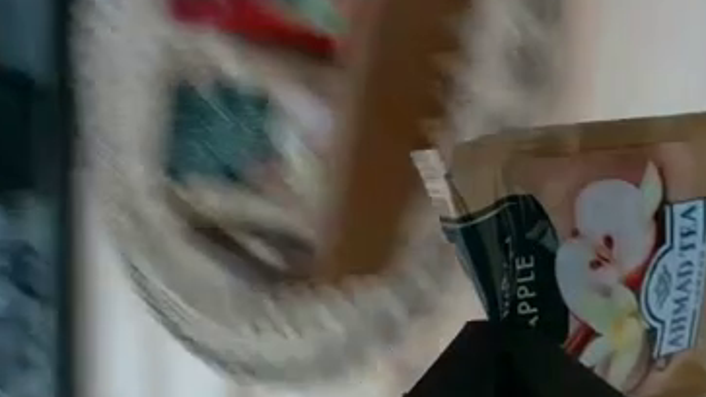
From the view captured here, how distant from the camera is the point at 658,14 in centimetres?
19.5

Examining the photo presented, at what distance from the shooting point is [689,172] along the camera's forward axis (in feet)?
0.365

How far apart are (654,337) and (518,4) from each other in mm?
151

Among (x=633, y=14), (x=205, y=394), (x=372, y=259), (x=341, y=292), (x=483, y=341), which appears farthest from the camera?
(x=205, y=394)

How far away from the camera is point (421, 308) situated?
0.876ft

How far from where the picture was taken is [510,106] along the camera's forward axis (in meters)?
0.231

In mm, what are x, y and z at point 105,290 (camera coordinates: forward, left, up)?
(472, 173, -67)

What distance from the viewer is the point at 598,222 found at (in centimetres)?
10.4

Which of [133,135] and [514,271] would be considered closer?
[514,271]

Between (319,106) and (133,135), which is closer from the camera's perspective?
(319,106)

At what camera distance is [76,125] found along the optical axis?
19.14 inches

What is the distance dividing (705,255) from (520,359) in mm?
55

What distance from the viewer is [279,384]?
337 millimetres

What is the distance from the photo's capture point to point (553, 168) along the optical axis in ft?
0.331

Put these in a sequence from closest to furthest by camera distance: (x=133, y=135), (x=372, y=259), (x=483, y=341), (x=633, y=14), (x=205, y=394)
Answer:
(x=483, y=341) < (x=633, y=14) < (x=372, y=259) < (x=205, y=394) < (x=133, y=135)

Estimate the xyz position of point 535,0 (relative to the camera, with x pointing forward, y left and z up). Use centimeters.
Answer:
(22.3, -6.6, 7.0)

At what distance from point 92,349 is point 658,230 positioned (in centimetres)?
46.9

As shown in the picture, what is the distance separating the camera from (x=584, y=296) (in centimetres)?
10.4

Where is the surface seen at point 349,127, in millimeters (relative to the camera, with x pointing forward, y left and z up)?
(235, 0, 25)

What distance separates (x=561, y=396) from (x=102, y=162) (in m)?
0.438

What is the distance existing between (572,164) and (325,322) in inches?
8.61
